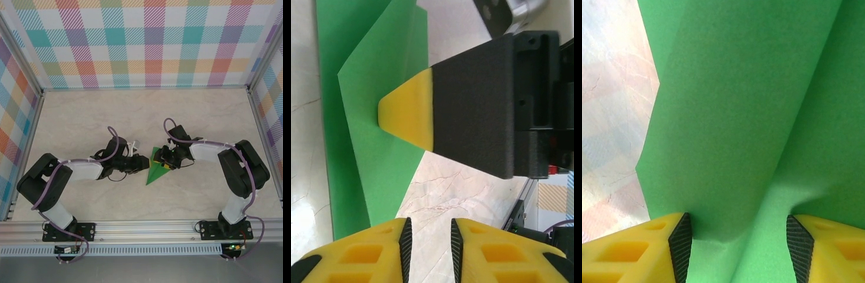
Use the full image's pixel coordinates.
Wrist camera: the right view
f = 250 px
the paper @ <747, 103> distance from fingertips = 5 cm
